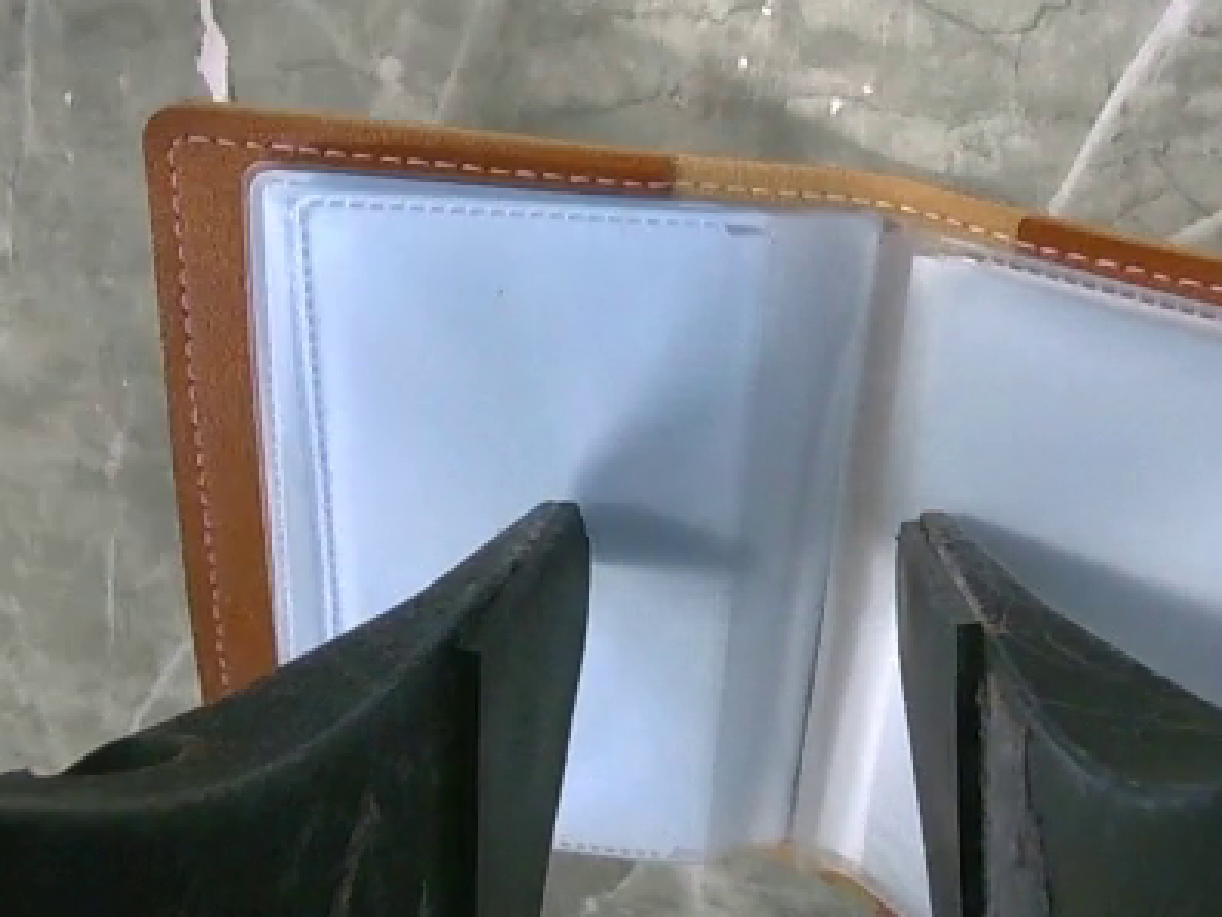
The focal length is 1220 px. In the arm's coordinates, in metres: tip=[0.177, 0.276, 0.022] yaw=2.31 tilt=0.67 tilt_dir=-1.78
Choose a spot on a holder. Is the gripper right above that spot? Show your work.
Holder: pixel (828, 464)
Going straight down, the gripper lands at: (774, 510)
Error right in the picture ≈ 0.005 m
Error up in the picture ≈ 0.005 m
Picture right, in the arm's axes = (cos(yaw), sin(yaw)) = (cos(2.31), sin(2.31)) = (-0.674, 0.739)
Picture up, in the arm's axes = (-sin(yaw), cos(yaw)) = (-0.739, -0.674)
Move = error right × picture right + error up × picture up = 0.005 × (-0.674, 0.739) + 0.005 × (-0.739, -0.674) = (-0.007, 0.000) m
New position = tip + move = (0.177, 0.276) + (-0.007, 0.000) = (0.170, 0.276) m
Distance to move = √((-0.007)² + 0.000²) = 0.007 m
Lined up (within 0.02 m)? 0.007 < 0.02, so yes
